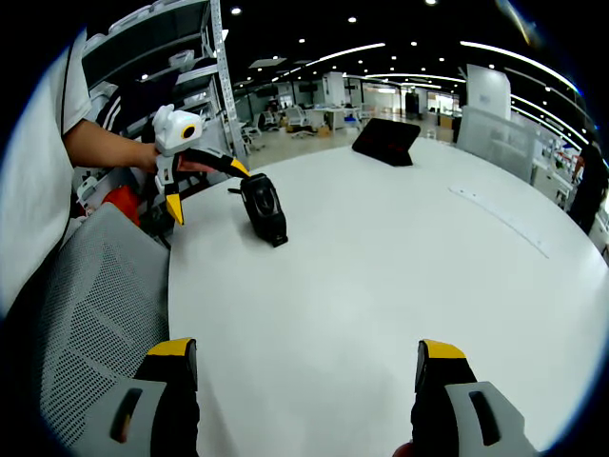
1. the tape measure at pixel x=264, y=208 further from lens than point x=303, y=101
nope
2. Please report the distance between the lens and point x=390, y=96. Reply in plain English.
Point x=390, y=96 sits about 429 centimeters away.
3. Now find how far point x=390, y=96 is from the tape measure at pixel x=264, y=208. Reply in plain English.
I'd say 626 centimeters.
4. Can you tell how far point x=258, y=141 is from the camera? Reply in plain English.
Point x=258, y=141 sits about 426 centimeters away.
